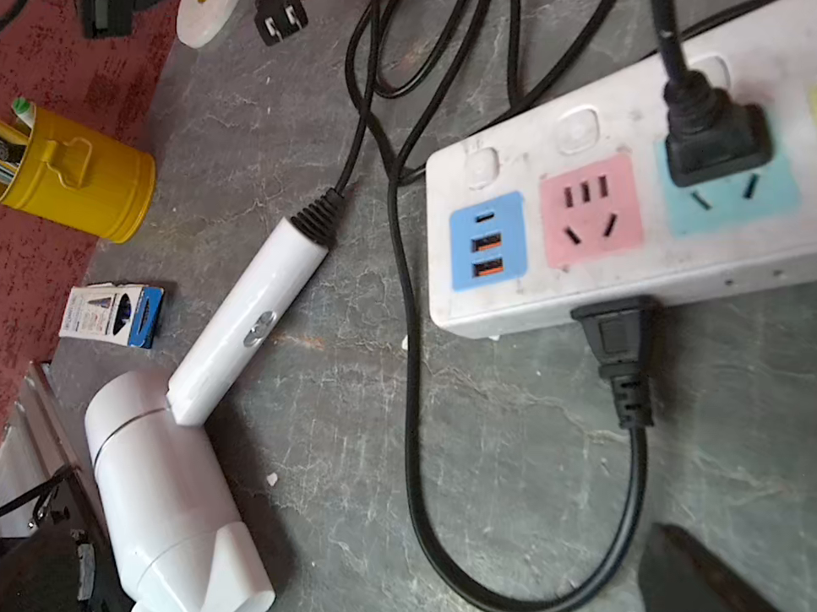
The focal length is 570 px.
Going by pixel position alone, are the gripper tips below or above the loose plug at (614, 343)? below
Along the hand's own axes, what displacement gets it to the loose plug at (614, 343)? right: 0.086 m, then down: 0.027 m, then forward: 0.096 m
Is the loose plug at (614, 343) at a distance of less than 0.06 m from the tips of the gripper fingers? nope
